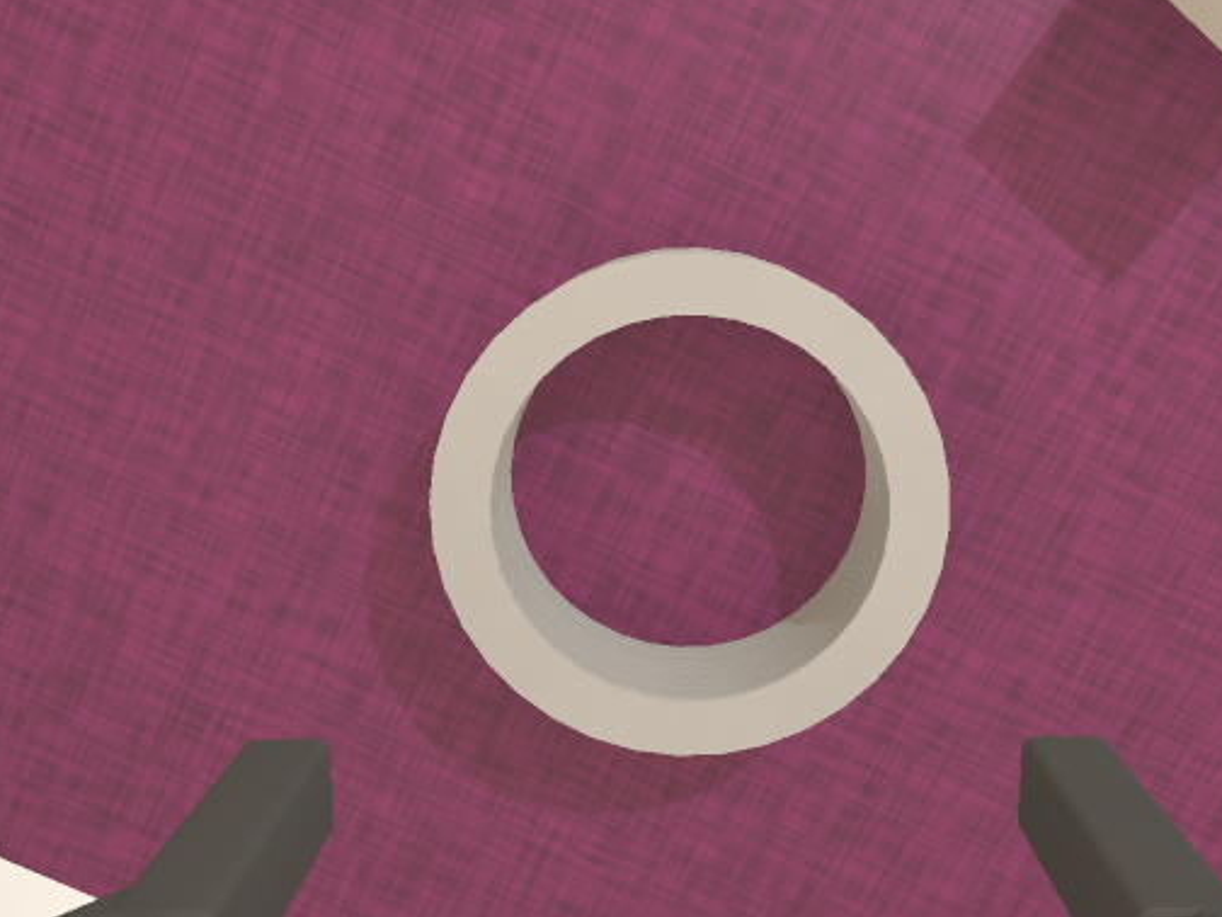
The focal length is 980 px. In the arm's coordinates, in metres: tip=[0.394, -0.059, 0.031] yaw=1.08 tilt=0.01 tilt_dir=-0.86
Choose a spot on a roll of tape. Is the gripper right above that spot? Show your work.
Roll of tape: at (704, 678)
Going straight down, the gripper lands at: (675, 528)
Offset right in the image ≈ 0.007 m
Offset up in the image ≈ -0.027 m
Image right, in the arm's axes = (cos(yaw), sin(yaw)) = (cos(1.08), sin(1.08)) = (0.471, 0.882)
Image up, in the arm's axes = (-sin(yaw), cos(yaw)) = (-0.882, 0.471)
Move = offset right × image right + offset up × image up = 0.007 × (0.471, 0.882) + (-0.027) × (-0.882, 0.471) = (0.027, -0.007) m
Target = tip + move = (0.394, -0.059) + (0.027, -0.007) = (0.421, -0.066) m
Length of the move = √(0.027² + (-0.007)²) = 0.028 m
Lined up (within 0.02 m)? 0.028 ≥ 0.02, so no
